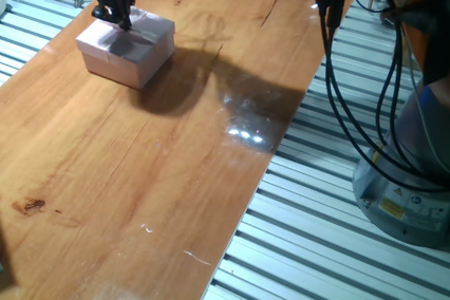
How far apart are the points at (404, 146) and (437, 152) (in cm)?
4.5
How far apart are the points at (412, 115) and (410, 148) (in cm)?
4.7
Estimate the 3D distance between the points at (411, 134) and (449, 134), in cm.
4.8
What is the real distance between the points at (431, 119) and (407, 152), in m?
0.056
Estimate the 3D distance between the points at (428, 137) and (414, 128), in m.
0.022
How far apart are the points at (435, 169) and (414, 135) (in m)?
0.053
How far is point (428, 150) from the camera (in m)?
0.664
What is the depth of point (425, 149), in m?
0.666
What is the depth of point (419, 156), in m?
0.672
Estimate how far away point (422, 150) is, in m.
0.669
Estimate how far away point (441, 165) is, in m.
0.660
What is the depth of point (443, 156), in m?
0.656
